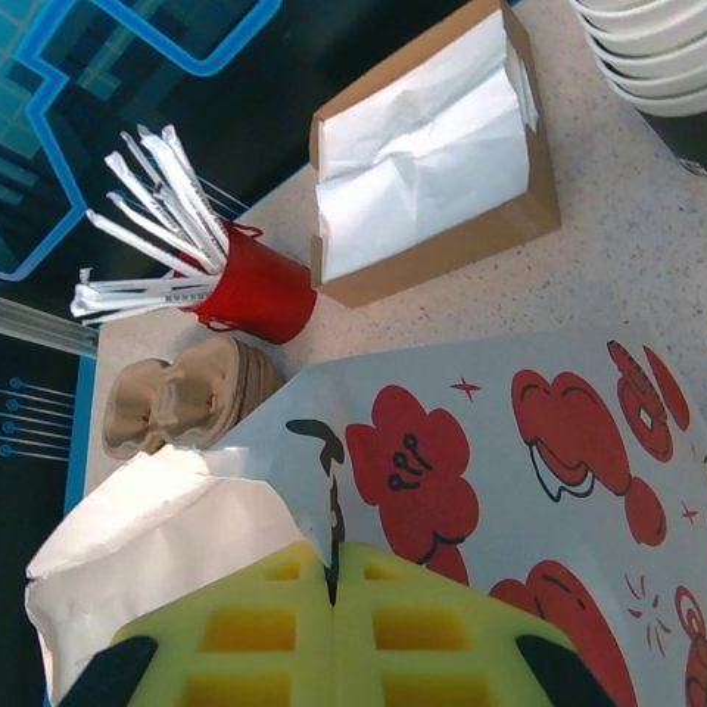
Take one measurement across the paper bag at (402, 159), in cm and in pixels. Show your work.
Real size: about 20.0 cm
Endpoints: (317, 193), (536, 106)
Size in pixels = sqrt((536 - 317)^2 + (193 - 106)^2) = 236 px
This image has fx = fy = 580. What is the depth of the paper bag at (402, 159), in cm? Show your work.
Depth = focal length * real size / size in pixels = 580 * 20.0 / 236 = 49.2 cm
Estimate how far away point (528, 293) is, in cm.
43.3
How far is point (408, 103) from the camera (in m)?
0.524
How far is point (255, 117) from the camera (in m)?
0.639
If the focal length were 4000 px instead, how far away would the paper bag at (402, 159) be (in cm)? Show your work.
Depth = focal length * real size / size in pixels = 4000 * 20.0 / 236 = 339.0 cm
